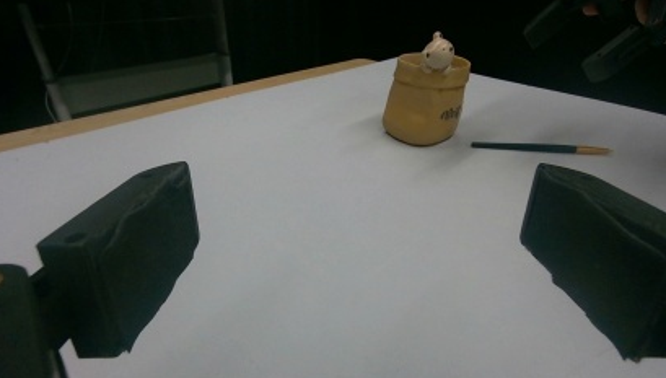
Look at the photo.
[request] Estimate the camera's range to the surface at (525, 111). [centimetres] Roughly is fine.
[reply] ~47 cm.
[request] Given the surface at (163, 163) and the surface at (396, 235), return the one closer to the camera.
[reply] The surface at (396, 235).
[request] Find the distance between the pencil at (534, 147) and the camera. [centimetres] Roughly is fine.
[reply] ~37 cm.
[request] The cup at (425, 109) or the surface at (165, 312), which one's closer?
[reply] The surface at (165, 312).
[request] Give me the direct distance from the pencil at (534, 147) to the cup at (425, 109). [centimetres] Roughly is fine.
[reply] ~13 cm.
